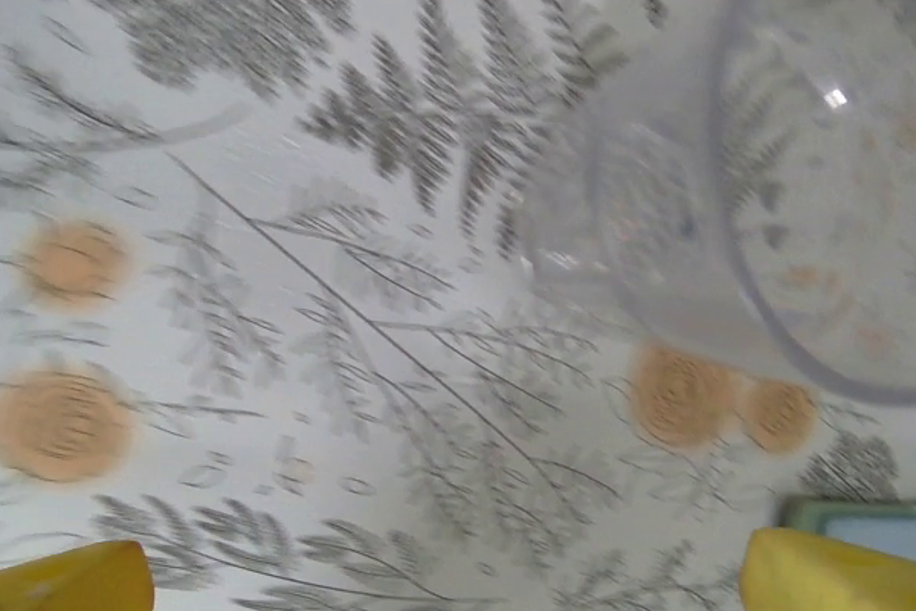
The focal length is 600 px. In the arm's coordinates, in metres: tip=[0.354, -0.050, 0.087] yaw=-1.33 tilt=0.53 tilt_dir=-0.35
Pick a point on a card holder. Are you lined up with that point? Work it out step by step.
Card holder: at (874, 530)
Where the gripper would land: (363, 469)
Offset right in the picture ≈ 0.182 m
Offset up in the picture ≈ -0.035 m
Picture right, in the arm's axes = (cos(yaw), sin(yaw)) = (cos(-1.33), sin(-1.33)) = (0.238, -0.971)
Picture up, in the arm's axes = (-sin(yaw), cos(yaw)) = (0.971, 0.238)
Move = offset right × picture right + offset up × picture up = 0.182 × (0.238, -0.971) + (-0.035) × (0.971, 0.238) = (0.009, -0.185) m
Target = tip + move = (0.354, -0.050) + (0.009, -0.185) = (0.363, -0.235) m
Distance to move = √(0.009² + (-0.185)²) = 0.185 m
Lined up (within 0.02 m)? 0.185 ≥ 0.02, so no
